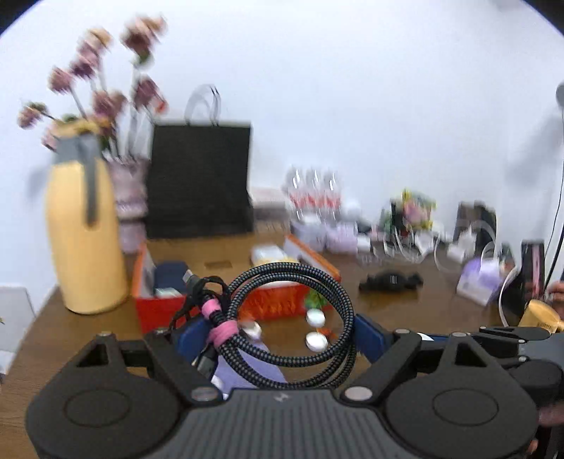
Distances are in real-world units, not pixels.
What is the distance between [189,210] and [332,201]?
1.421 feet

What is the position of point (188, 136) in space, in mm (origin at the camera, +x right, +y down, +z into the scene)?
(-226, -281, 549)

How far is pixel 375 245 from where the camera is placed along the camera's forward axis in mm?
821

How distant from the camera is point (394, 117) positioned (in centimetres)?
79.5

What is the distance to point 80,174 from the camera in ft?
0.94

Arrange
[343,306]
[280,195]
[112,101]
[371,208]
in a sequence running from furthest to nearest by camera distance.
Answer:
[371,208]
[280,195]
[112,101]
[343,306]

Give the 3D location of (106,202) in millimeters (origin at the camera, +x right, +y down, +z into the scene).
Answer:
(-282, -83, 342)

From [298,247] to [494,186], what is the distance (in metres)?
1.37

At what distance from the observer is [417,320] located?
1.455 ft

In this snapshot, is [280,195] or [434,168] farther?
[434,168]

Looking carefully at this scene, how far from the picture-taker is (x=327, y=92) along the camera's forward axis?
27.42 inches

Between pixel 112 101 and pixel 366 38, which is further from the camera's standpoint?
pixel 366 38

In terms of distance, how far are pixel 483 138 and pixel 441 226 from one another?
0.60 meters

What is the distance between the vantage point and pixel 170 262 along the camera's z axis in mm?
508

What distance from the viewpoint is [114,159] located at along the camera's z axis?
498mm

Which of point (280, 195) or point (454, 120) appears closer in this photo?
point (280, 195)

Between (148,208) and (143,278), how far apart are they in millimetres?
266

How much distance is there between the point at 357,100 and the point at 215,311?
0.85 m

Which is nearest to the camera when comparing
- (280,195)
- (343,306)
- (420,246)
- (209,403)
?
(209,403)

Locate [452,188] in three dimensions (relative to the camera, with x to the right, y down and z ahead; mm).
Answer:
(785, -314, 1015)

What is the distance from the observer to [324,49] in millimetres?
630

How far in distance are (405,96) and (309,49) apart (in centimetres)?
40.9

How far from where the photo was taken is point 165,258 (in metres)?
0.52
